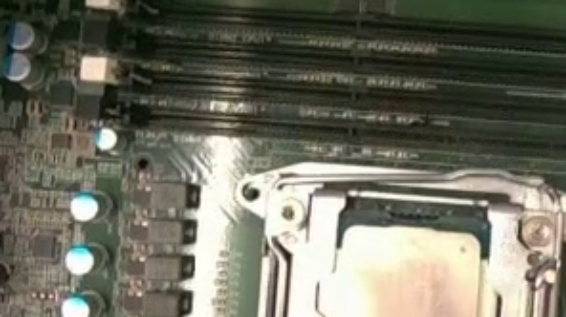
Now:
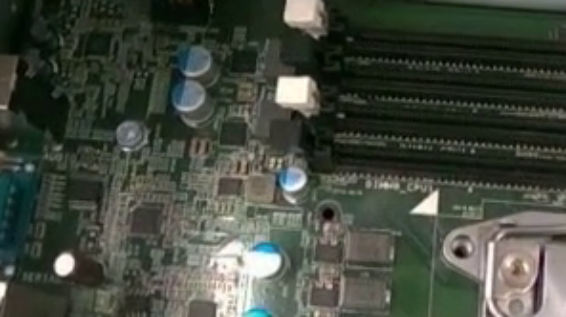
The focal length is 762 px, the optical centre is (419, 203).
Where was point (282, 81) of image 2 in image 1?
[84, 60]
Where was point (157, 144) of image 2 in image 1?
[0, 104]
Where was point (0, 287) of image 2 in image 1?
out of view
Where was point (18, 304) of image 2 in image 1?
out of view
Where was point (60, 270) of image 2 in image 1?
out of view
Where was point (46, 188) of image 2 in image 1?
out of view
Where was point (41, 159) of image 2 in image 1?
out of view
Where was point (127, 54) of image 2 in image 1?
out of view
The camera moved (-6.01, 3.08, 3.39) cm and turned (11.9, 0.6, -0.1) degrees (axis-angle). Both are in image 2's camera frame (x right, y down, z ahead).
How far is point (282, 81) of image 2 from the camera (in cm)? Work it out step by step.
In image 1: (84, 60)
Lens distortion: small
Corrected for the turn = (84, 60) rotated by (-11.9, -0.6, 0.1) degrees = (80, 219)
Shift in x = 80 - 282 = -202 px
Pixels from centre = 80 - 419 = -339 px
Depth = (focal length * move right - pixels from centre * move ahead) / shift = (762 * (-6.01) - (-339) * 3.39) / (-202) = (-4579.62 - (-1149.21)) / (-202) = -3430.41 / (-202) = 17.0 cm
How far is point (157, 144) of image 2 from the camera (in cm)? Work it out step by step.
In image 1: (0, 104)
Lens distortion: small
Corrected for the turn = (0, 104) rotated by (-11.9, -0.6, 0.1) degrees = (-8, 262)
Shift in x = -8 - 157 = -165 px
Pixels from centre = -8 - 419 = -427 px
Depth = (focal length * move right - pixels from centre * move ahead) / shift = (762 * (-6.01) - (-427) * 3.39) / (-165) = (-4579.62 - (-1447.53)) / (-165) = -3132.09 / (-165) = 19.0 cm
